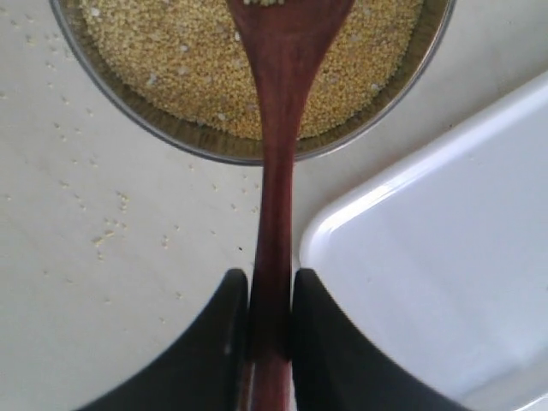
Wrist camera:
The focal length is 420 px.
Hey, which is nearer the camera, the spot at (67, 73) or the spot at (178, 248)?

the spot at (67, 73)

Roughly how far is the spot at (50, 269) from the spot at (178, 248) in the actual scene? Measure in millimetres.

70 millimeters

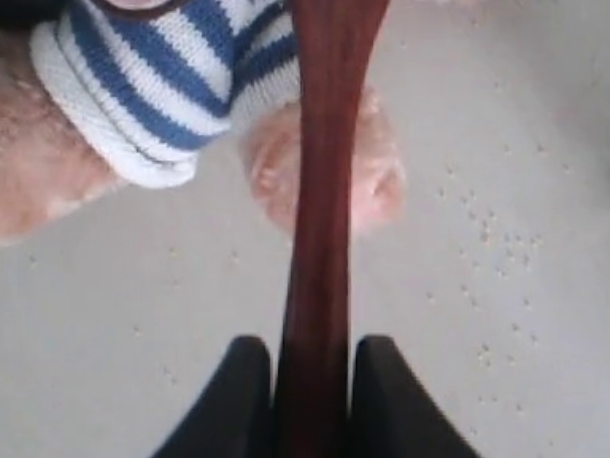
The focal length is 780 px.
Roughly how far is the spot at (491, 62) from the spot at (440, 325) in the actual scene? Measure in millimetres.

104 millimeters

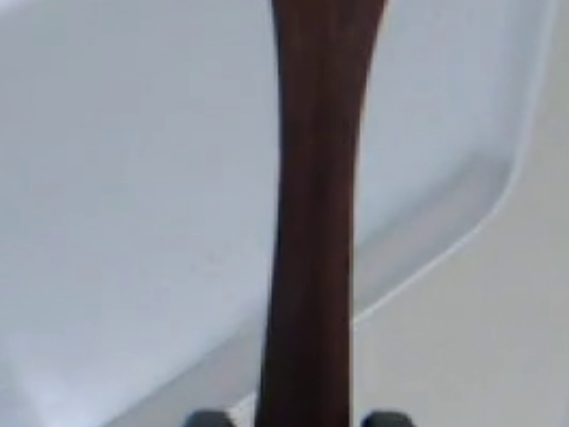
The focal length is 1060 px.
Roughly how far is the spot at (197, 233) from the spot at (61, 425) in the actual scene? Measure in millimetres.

69 millimeters

